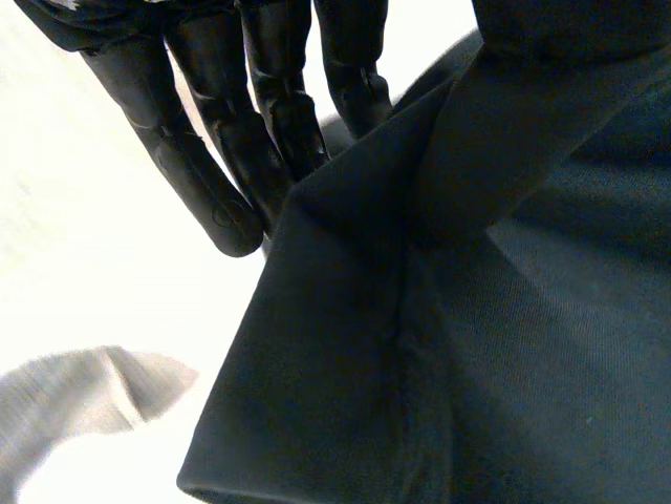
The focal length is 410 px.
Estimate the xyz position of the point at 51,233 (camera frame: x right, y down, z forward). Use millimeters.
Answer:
(-400, -31, 574)

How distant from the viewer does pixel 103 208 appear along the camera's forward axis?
0.595 meters

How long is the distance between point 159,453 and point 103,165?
484 mm

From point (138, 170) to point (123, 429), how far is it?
45.7 cm

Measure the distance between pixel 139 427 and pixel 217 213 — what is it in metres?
0.182

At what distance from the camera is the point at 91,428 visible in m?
0.248

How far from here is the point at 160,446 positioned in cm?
22.6

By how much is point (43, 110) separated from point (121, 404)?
456mm

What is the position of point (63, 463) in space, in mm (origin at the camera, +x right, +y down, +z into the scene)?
(-162, 124, 242)

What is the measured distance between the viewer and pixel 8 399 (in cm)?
25.1

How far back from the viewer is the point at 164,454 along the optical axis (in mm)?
221

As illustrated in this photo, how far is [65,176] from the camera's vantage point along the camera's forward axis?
1.829ft

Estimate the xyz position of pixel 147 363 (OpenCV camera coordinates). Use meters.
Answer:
(-0.124, 0.071, 0.269)

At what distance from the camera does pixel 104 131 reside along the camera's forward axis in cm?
56.4

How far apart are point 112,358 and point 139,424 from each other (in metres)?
0.051

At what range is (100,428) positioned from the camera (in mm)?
246

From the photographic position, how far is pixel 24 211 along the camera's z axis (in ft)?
1.797

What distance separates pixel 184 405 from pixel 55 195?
466 millimetres
